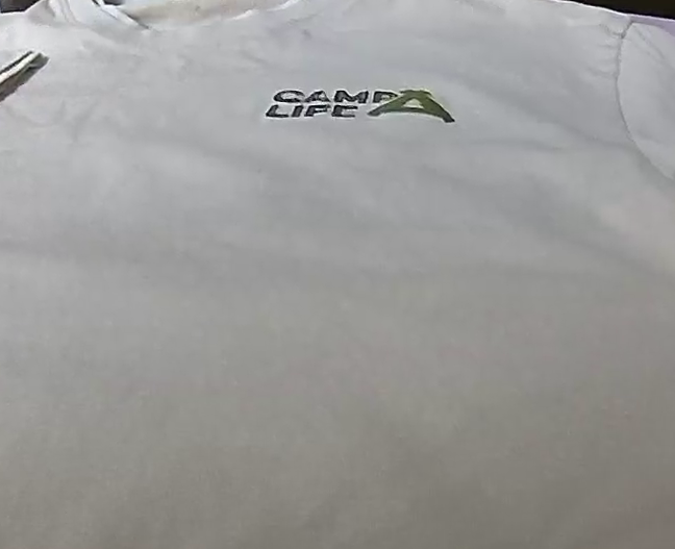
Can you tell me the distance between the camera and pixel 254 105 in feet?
1.081

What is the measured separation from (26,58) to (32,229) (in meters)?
0.185

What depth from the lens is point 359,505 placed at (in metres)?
0.163

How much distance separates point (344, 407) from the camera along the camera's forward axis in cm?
18.8

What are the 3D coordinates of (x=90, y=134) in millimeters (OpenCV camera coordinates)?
(-106, -61, 320)

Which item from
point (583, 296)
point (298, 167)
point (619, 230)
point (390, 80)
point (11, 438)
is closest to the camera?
point (11, 438)

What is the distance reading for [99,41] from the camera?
40.5cm

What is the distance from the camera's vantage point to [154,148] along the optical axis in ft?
0.995

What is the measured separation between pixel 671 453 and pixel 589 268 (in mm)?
75

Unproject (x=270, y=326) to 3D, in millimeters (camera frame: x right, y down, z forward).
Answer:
(-18, 14, 213)

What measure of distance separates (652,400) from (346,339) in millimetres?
81

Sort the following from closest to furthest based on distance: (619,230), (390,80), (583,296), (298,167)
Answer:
1. (583,296)
2. (619,230)
3. (298,167)
4. (390,80)

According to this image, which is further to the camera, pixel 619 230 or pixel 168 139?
pixel 168 139

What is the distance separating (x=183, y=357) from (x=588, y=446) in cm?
10.6

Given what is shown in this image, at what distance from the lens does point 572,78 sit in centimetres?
34.4

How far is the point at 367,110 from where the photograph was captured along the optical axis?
31.9 cm

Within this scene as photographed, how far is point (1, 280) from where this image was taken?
0.790 ft

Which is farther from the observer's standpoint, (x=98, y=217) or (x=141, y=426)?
(x=98, y=217)

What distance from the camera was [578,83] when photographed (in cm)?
34.1

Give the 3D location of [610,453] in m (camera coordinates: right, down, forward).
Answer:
(0.063, 0.040, 0.169)

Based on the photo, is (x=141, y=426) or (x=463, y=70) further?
(x=463, y=70)

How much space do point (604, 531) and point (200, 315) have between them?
124mm

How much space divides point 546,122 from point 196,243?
0.491 feet
